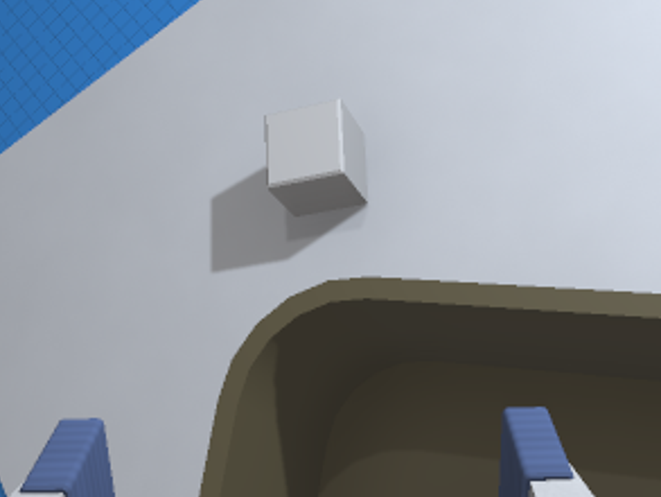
- pixel (x=1, y=190) or the cube near (x=316, y=159) farther away: pixel (x=1, y=190)
- pixel (x=632, y=452) or pixel (x=520, y=193) farther away: pixel (x=520, y=193)
- pixel (x=3, y=236) or pixel (x=325, y=484) farther away: pixel (x=3, y=236)
- pixel (x=262, y=206) or pixel (x=617, y=369) farther away: pixel (x=262, y=206)
- spatial distance pixel (x=325, y=484) to the cube near (x=316, y=159): 12.8 cm
- true distance pixel (x=520, y=193) to pixel (x=617, y=369): 8.7 cm
